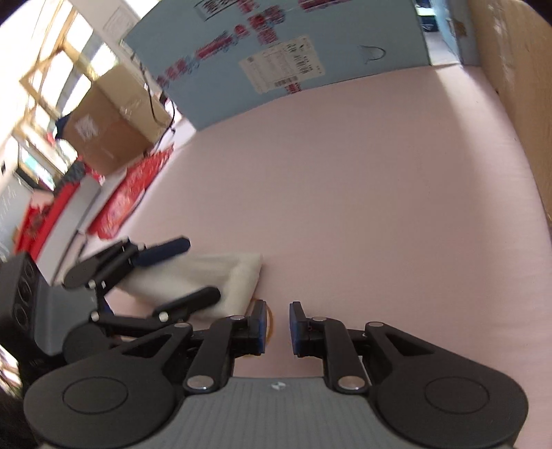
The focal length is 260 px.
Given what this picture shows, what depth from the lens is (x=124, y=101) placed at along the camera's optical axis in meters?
0.533

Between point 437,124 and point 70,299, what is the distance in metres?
0.383

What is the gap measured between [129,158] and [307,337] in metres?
0.836

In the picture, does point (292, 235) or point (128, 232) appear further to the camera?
point (128, 232)

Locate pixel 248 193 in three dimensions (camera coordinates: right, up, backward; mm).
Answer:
(-31, 57, -277)

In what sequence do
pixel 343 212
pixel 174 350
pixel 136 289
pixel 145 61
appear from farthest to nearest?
pixel 145 61, pixel 136 289, pixel 343 212, pixel 174 350

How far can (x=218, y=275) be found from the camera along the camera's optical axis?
207mm

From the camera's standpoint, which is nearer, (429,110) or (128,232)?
(429,110)

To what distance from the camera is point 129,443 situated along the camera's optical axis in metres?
0.032

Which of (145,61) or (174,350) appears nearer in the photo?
(174,350)

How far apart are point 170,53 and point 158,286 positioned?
0.409 m

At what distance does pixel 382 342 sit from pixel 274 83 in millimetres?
425

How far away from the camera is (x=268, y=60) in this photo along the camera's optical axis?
334 millimetres

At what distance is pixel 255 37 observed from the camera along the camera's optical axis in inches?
11.87

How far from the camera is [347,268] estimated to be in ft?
0.571

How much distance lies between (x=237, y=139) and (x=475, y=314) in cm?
37.3

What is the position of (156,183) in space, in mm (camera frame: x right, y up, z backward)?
(-233, 120, -450)

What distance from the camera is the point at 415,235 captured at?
160 millimetres

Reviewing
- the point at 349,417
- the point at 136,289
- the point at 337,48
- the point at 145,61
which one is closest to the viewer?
the point at 349,417

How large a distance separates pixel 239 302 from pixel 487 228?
18.6 centimetres

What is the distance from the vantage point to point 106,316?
0.164m

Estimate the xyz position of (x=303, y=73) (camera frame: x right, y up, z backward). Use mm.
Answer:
(42, 273, -344)

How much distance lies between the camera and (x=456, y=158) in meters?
0.173
